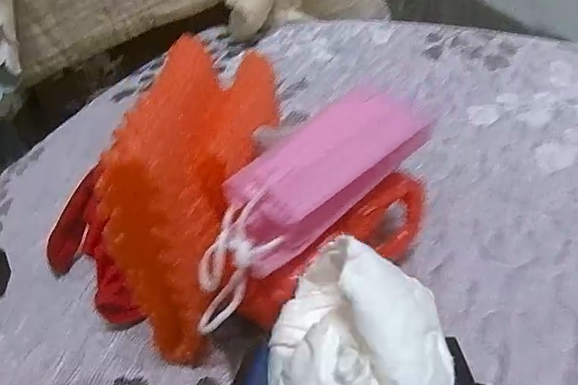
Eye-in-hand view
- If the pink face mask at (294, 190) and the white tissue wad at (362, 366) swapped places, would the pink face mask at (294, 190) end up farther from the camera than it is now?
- No.
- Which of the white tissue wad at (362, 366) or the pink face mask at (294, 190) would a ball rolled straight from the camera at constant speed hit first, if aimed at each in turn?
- The white tissue wad.
